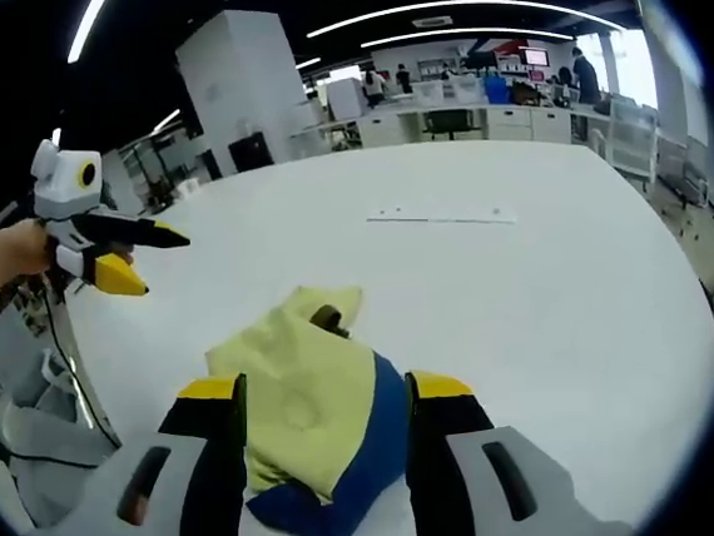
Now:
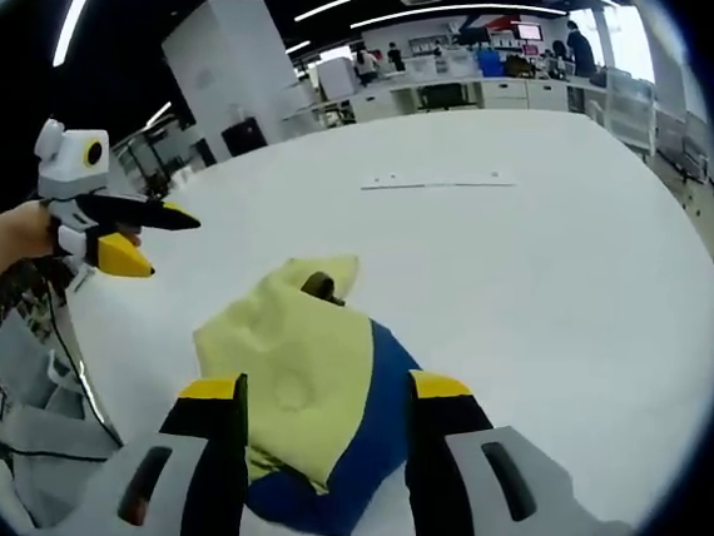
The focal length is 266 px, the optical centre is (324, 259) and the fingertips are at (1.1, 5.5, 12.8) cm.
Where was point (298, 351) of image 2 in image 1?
[308, 378]
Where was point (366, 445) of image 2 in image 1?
[367, 460]
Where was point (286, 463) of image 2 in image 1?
[293, 477]
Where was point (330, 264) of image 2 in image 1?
[337, 297]
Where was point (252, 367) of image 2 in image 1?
[264, 390]
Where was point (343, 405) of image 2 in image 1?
[347, 425]
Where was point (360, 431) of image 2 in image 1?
[362, 448]
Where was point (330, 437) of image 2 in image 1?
[334, 454]
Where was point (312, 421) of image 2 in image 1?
[318, 439]
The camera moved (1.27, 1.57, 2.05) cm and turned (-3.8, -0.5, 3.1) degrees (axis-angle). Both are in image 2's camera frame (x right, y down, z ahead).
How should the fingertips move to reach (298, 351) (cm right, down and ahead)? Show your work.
Same point in image 1: (308, 378)
Lens distortion: small
Without the rotation = (308, 378) rotated by (3.8, 0.5, -3.1) degrees = (317, 358)
Disparity in x = 317 - 298 = 19 px
Pixels from centre = 317 - 324 = -7 px
Depth = (focal length · move right - pixels from centre · move ahead) / disparity = (266 · 1.27 - (-7) · 2.05) / 19 = (337.82 - (-14.35)) / 19 = 352.17 / 19 = 18.5 cm
Right of the camera ≈ -1.9 cm
Down from the camera ≈ 6.7 cm
From the fingertips = (right, down, depth) - fingertips = (-1.9, 6.7, 18.5) - (1.1, 5.5, 12.8) = (-3.0, 1.2, 5.7) cm
Is that point where the fingertips would close? no
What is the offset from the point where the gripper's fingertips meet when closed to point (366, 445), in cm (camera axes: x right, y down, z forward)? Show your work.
Same point in image 1: (367, 460)
Lens distortion: too large to triangulate
Depth ≈ 13.8 cm
Right of the camera ≈ 2.7 cm
Down from the camera ≈ 11.9 cm
From the fingertips = (right, down, depth) - fingertips = (2.7, 11.9, 13.8) - (1.1, 5.5, 12.8) = (1.6, 6.4, 1.0) cm
Is that point where the fingertips would close? no
